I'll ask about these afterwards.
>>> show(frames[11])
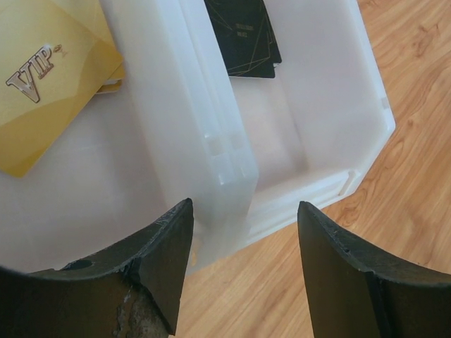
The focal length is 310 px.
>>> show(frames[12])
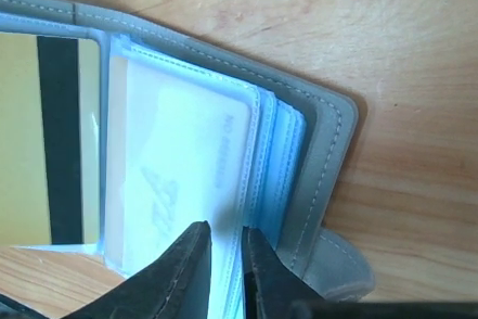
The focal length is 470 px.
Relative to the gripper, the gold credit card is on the left.
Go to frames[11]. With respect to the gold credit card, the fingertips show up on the right side of the frame.
